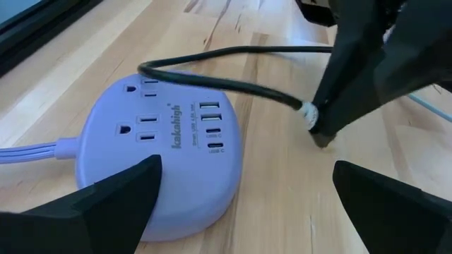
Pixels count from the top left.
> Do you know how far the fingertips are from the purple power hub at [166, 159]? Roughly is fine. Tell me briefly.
About 4 centimetres from the purple power hub at [166, 159].
